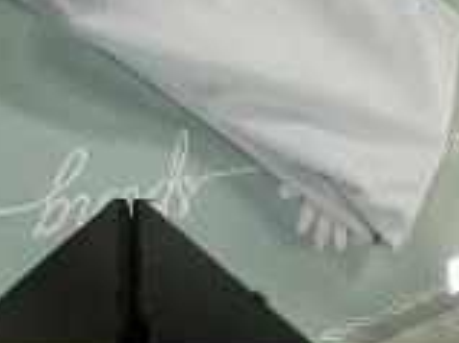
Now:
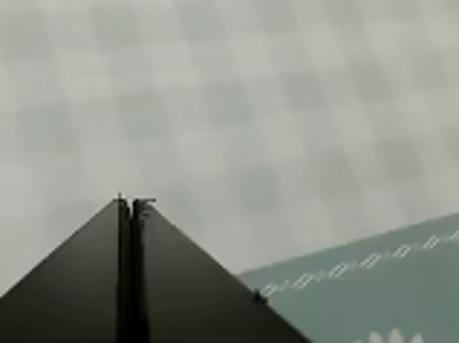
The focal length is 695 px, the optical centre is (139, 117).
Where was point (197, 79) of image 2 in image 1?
out of view
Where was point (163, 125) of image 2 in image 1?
out of view
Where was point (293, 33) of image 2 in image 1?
out of view
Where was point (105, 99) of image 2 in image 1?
out of view
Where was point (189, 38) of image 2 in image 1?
out of view
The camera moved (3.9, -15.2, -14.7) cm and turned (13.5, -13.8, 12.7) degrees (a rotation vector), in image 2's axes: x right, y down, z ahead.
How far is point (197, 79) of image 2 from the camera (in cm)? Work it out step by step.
In image 1: out of view, so can't triangulate
Depth: about 55.0 cm
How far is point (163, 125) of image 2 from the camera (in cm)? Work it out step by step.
In image 1: out of view, so can't triangulate
Depth: about 52.6 cm
